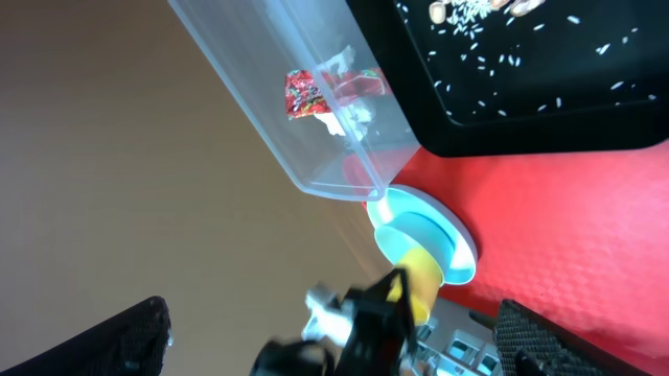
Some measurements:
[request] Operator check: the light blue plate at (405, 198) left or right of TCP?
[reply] Confirmed: right.
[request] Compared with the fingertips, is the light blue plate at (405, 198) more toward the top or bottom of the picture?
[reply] The light blue plate at (405, 198) is closer to the top edge than the fingertips.
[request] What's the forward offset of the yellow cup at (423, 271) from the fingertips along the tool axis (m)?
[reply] 0.270 meters from the fingertips.
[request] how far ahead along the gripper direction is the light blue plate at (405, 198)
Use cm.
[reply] 33.4 centimeters along the approach axis.
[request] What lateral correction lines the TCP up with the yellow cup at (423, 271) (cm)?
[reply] Probably 11.3 centimeters to the right.
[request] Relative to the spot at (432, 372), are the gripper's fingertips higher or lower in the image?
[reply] The gripper's fingertips are higher in the image.
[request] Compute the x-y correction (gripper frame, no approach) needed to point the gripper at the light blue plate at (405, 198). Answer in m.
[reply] Move 0.096 meters to the right and 0.131 meters down.
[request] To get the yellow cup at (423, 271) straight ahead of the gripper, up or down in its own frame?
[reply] In the end effector's frame, the vertical direction toward the yellow cup at (423, 271) is down.
